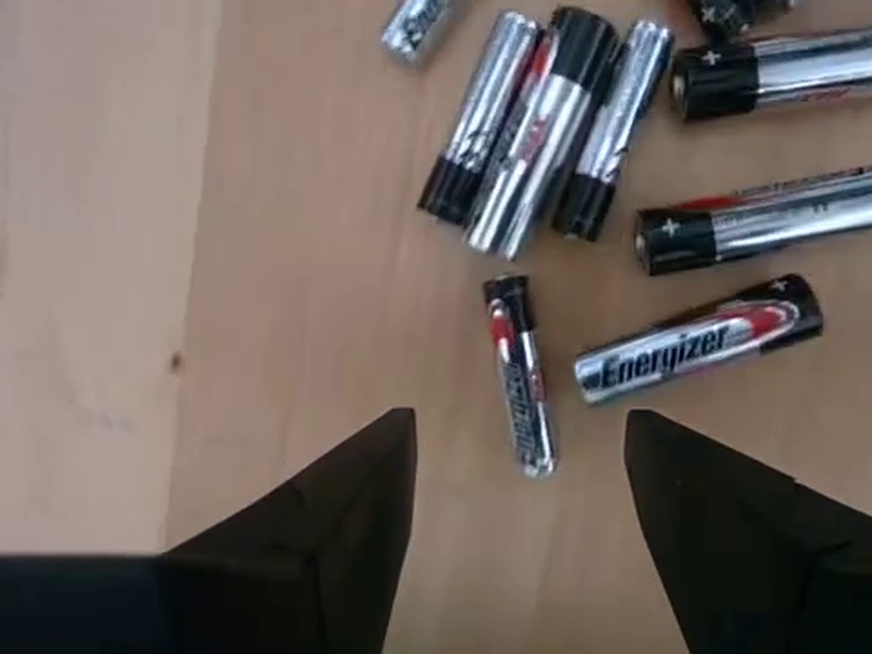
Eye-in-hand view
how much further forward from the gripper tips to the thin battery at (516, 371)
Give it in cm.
Approx. 1.9 cm
